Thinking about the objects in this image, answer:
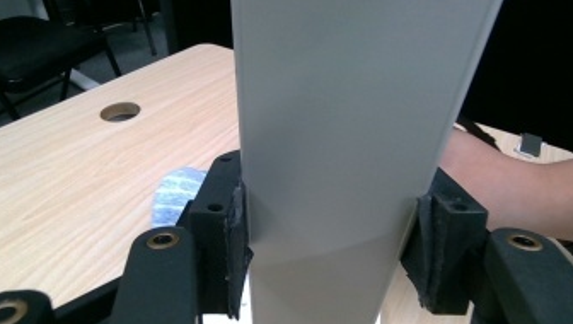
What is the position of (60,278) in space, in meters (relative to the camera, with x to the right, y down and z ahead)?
(-0.173, 0.089, 0.282)

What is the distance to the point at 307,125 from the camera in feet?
0.249

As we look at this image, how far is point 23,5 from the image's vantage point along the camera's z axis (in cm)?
171.4

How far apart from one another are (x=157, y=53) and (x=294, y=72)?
7.358 ft

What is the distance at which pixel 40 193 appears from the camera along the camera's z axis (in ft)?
1.161

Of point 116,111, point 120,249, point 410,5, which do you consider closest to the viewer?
point 410,5

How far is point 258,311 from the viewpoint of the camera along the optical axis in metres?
0.126

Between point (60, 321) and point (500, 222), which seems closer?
point (60, 321)

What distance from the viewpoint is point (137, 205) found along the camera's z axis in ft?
1.133

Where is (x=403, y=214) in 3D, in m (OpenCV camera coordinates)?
(0.027, 0.012, 0.087)

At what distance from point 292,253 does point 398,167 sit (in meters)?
0.037

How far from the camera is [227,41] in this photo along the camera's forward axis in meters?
1.496

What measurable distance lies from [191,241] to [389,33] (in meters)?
0.052

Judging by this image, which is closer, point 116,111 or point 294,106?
point 294,106

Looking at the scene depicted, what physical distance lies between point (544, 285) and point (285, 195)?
2.04 inches

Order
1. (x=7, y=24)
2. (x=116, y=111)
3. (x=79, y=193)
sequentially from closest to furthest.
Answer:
(x=79, y=193) → (x=116, y=111) → (x=7, y=24)

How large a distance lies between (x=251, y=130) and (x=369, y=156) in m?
0.025

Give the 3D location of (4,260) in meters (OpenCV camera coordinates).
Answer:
(-0.226, 0.078, 0.294)

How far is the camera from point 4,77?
1013 mm

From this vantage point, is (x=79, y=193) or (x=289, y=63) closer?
(x=289, y=63)

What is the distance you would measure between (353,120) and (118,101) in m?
0.492

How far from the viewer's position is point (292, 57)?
0.068 metres

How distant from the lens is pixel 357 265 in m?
0.098
